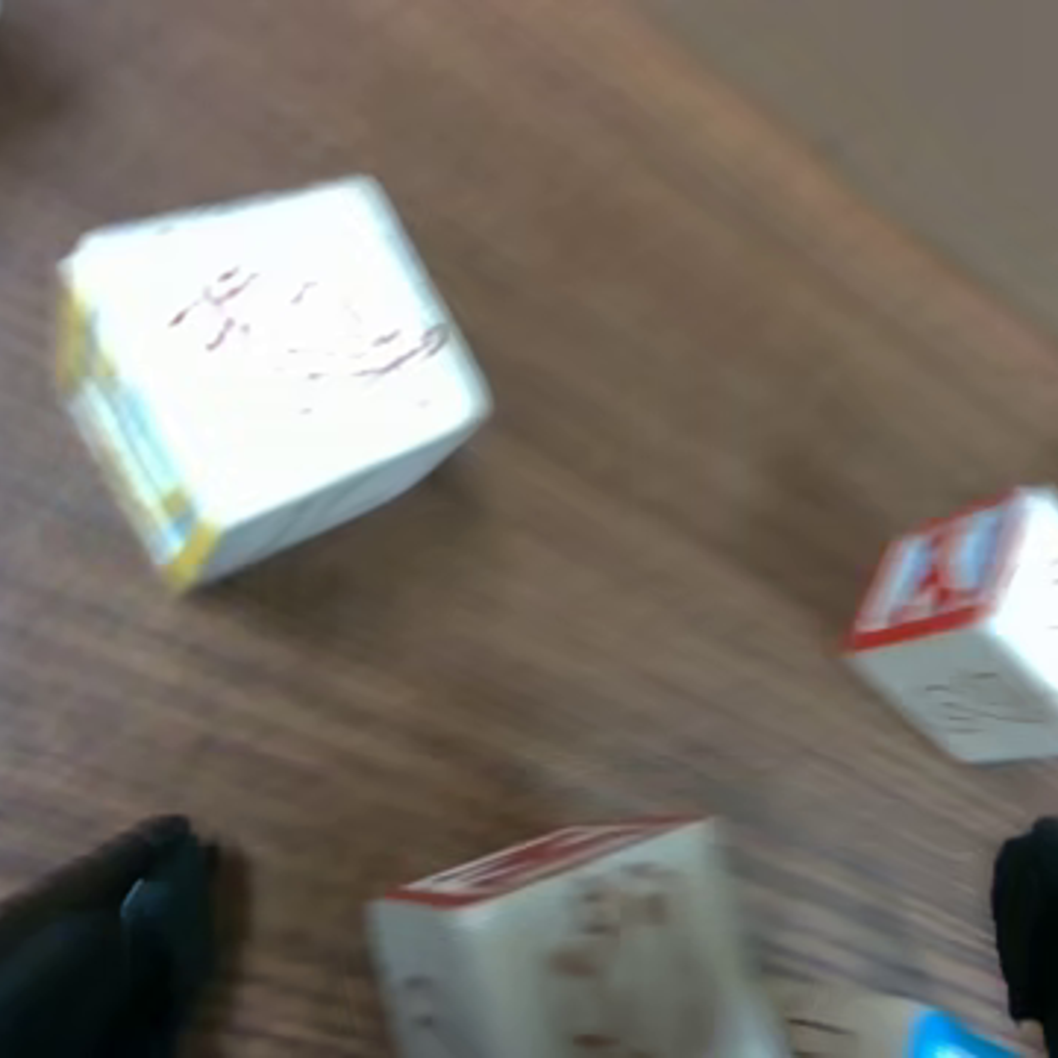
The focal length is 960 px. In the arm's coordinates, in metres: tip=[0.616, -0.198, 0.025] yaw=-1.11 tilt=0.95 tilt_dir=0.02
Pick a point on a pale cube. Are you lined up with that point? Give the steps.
Pale cube: at (1003, 621)
Where the gripper would land if lowered straight down: (611, 868)
Error right in the image ≈ 0.064 m
Error up in the image ≈ 0.035 m
Image right, in the arm's axes = (cos(yaw), sin(yaw)) = (cos(-1.11), sin(-1.11)) = (0.445, -0.896)
Image up, in the arm's axes = (-sin(yaw), cos(yaw)) = (0.896, 0.445)
Move = error right × image right + error up × image up = 0.064 × (0.445, -0.896) + 0.035 × (0.896, 0.445) = (0.060, -0.042) m
Target = tip + move = (0.616, -0.198) + (0.060, -0.042) = (0.676, -0.240) m
Distance to move = √(0.060² + (-0.042)²) = 0.073 m
Lined up (within 0.02 m)? 0.073 ≥ 0.02, so no
